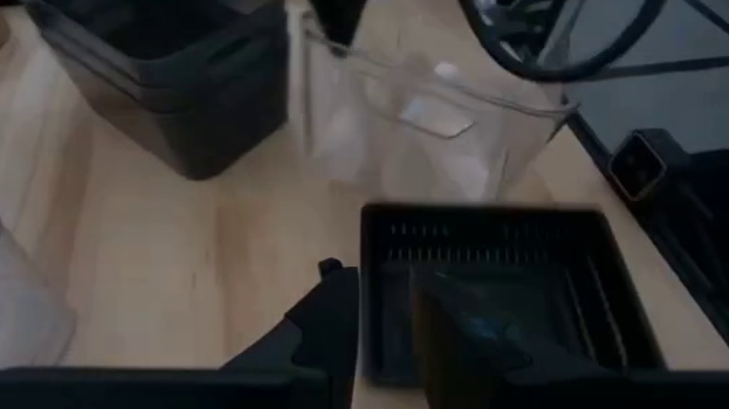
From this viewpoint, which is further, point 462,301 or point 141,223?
point 141,223

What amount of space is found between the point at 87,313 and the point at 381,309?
0.682ft

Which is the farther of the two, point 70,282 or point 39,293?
point 70,282

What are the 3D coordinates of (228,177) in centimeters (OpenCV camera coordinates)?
(-12.0, -2.4, 38.8)

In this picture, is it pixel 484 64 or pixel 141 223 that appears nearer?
pixel 141 223

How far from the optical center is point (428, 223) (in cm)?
33.1

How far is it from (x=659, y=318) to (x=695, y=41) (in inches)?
96.09

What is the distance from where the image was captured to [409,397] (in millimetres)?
280

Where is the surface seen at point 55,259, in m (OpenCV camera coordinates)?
(-0.237, 0.042, 0.329)

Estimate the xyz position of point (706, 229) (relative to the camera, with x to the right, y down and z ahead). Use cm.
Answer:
(26.1, 1.9, 34.3)

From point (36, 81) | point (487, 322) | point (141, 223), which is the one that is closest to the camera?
point (487, 322)

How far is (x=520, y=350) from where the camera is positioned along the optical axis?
6.5cm

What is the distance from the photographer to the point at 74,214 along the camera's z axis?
356 mm

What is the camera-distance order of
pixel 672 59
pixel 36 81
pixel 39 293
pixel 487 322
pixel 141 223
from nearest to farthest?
1. pixel 487 322
2. pixel 39 293
3. pixel 141 223
4. pixel 36 81
5. pixel 672 59

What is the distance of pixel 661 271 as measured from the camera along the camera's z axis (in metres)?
0.345

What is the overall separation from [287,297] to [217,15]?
0.281 m

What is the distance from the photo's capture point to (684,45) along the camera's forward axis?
7.014ft

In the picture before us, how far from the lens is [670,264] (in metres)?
0.349

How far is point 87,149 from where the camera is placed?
40.0 cm

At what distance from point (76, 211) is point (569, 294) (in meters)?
0.394

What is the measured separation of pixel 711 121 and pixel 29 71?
85.98 inches

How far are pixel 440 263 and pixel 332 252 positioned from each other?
0.084 m

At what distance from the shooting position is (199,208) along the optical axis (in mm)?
365
